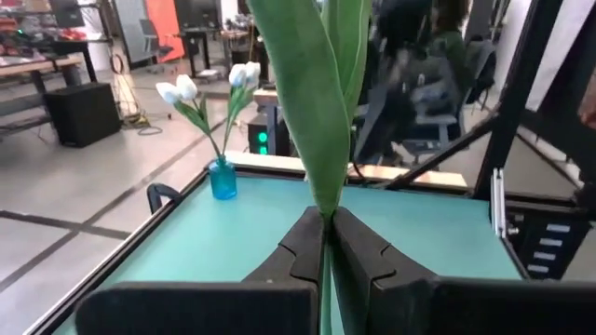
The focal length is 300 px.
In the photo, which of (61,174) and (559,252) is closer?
(559,252)

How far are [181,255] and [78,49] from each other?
415.6 centimetres

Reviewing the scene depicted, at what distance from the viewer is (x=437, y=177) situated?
82.9 centimetres

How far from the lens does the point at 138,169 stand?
9.200ft

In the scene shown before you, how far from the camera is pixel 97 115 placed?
3.334 metres

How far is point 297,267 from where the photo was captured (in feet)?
0.206

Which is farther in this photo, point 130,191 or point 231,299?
point 130,191

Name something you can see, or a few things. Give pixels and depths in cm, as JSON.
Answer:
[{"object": "broad leaf", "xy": [307, 102], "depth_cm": 9.5}]

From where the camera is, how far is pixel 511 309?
0.116ft

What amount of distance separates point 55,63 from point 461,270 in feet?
13.302

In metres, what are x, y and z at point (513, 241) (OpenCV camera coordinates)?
(0.531, 0.178, 0.742)

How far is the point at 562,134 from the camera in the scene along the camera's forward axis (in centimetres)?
266.1

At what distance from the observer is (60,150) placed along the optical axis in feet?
10.384

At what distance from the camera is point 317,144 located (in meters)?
0.099

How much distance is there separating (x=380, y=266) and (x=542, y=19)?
70.1 centimetres

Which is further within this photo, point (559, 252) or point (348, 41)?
point (559, 252)

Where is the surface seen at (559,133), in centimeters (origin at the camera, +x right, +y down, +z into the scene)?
(234.0, -32.9, 269.0)

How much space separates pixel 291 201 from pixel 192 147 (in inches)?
109.18
